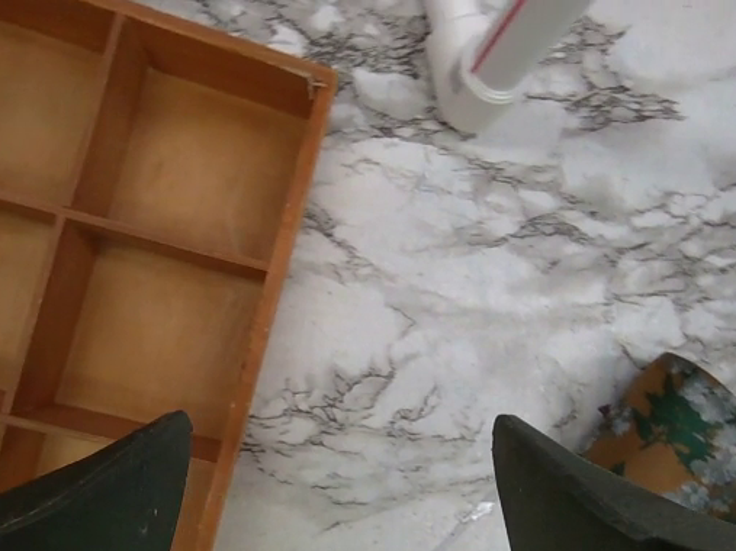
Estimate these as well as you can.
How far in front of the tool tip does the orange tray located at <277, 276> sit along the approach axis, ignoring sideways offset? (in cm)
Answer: About 9.4cm.
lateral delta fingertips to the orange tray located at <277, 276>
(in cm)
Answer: Left by 2.9cm.
